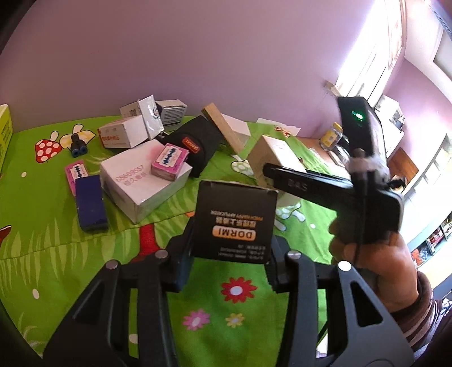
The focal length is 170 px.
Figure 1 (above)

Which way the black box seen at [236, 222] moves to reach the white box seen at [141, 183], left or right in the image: left.
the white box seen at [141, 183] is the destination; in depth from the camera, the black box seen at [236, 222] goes farther
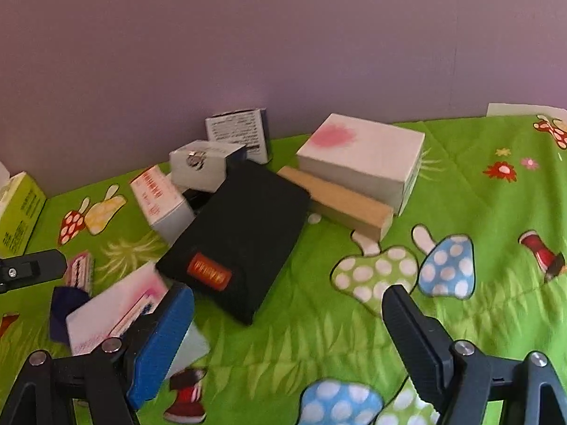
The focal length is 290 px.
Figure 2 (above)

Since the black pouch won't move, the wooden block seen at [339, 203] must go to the left in the image to meet it.
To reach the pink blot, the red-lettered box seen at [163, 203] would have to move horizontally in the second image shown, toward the right.
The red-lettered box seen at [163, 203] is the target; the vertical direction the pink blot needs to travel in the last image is down.
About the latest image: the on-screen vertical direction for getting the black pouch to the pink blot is up
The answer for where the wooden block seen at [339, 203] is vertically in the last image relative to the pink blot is down.
